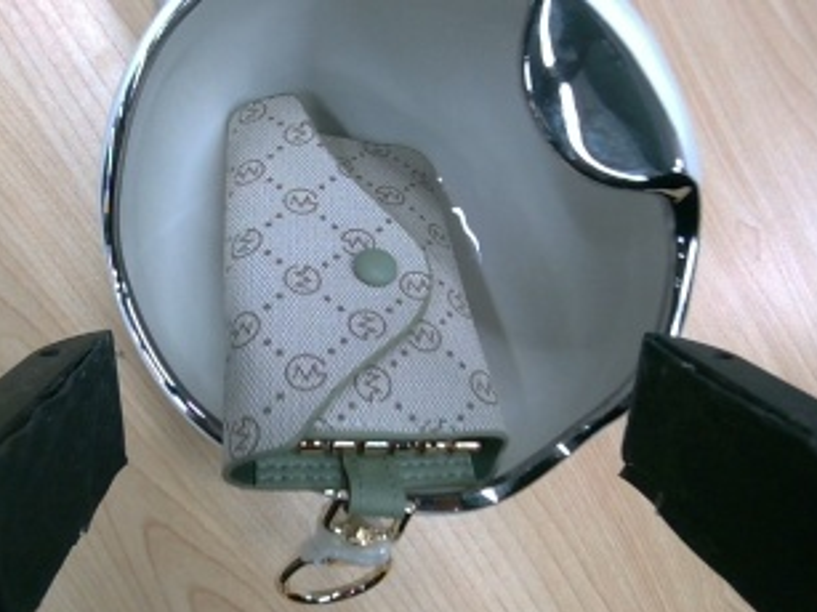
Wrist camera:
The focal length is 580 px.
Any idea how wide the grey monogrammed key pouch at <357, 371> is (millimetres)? 58 mm
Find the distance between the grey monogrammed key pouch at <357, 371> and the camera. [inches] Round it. 5 in
